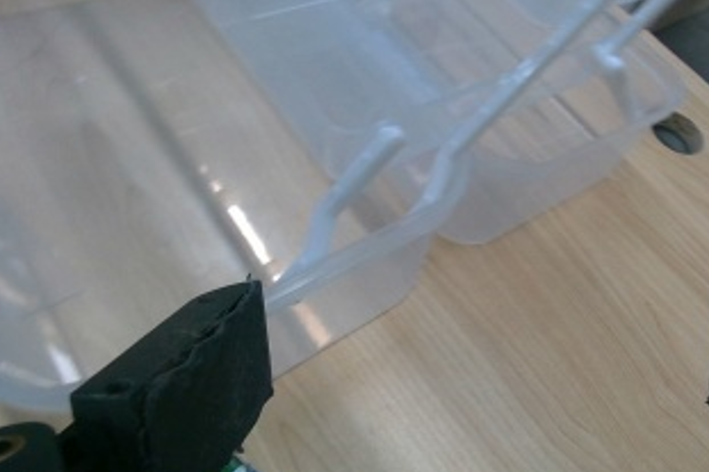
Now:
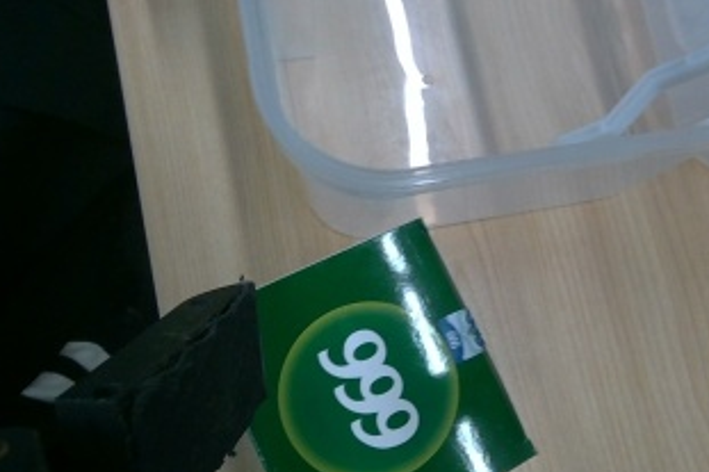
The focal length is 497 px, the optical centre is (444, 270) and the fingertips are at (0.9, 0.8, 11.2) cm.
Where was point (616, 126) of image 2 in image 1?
[322, 250]
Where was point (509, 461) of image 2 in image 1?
out of view
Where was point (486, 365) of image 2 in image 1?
out of view
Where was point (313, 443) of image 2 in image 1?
out of view
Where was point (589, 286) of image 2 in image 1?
[412, 385]
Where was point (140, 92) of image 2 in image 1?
out of view
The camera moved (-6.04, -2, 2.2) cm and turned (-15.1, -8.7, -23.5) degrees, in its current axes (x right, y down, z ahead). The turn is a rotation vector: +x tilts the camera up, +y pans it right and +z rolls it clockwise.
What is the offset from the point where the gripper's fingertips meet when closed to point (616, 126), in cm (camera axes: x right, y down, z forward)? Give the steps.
In image 1: (322, 250)
Lens distortion: small
With the camera's turn undone = (322, 250) rotated by (15.1, 8.7, 23.5) degrees = (439, 86)
Parallax in x = 439 - 616 = -177 px
Pixels from centre = 439 - 444 = -5 px
Depth = (focal length * move right - pixels from centre * move ahead) / parallax = (497 * (-6.04) - (-5) * 2.2) / (-177) = (-3001.88 - (-11)) / (-177) = -2990.88 / (-177) = 16.9 cm
Right of the camera = (x - centre x) * depth / focal length = (616 - 444) * 16.9 / 497 = 5.8 cm
Down from the camera = (y - centre y) * depth / focal length = (126 - 270) * 16.9 / 497 = -4.9 cm
Offset = (right, down, depth) - fingertips = (5.8, -4.9, 16.9) - (0.9, 0.8, 11.2) = (4.9, -5.7, 5.7) cm
Is that point where the fingertips would close? no
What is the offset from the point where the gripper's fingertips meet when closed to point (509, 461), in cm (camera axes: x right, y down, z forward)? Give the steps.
In image 1: out of view, so can't triangulate
Estimated depth ≈ 15.7 cm
Right of the camera = (x - centre x) * depth / focal length = (509 - 444) * 15.7 / 497 = 2.1 cm
Down from the camera = (y - centre y) * depth / focal length = (461 - 270) * 15.7 / 497 = 6.0 cm
Offset = (right, down, depth) - fingertips = (2.1, 6.0, 15.7) - (0.9, 0.8, 11.2) = (1.2, 5.2, 4.5) cm
Is that point where the fingertips would close? no
